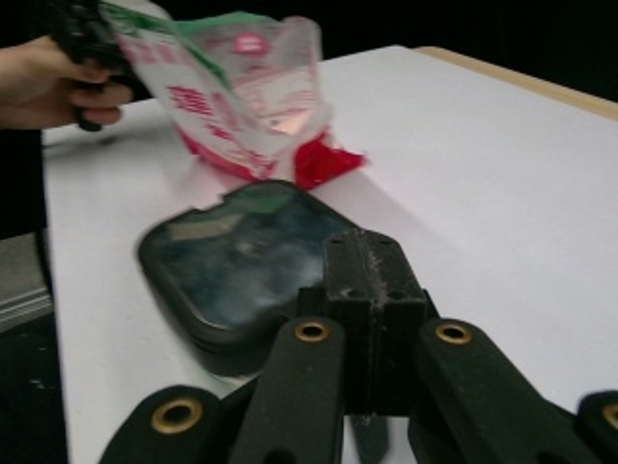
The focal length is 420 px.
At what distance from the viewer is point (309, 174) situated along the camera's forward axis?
338 mm

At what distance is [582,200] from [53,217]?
1.355 ft

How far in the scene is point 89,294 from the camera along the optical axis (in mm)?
269

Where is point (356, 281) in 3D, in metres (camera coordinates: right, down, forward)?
(0.010, 0.010, 0.085)

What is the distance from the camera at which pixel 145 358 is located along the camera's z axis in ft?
0.743

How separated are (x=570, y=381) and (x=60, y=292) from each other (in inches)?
11.72

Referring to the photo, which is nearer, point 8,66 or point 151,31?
point 151,31

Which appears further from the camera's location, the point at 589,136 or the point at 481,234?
the point at 589,136

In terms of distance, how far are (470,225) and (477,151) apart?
108mm

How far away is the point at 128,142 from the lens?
1.466 ft

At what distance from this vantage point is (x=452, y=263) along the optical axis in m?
0.264

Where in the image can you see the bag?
[246, 87]

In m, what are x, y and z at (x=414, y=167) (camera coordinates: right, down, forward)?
(0.090, -0.055, 0.358)

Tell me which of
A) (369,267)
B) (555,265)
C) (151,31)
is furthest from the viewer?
(555,265)

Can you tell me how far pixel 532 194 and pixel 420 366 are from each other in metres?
0.294

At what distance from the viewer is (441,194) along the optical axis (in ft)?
1.065

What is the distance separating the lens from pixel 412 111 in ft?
1.458

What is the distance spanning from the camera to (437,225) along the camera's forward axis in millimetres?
296
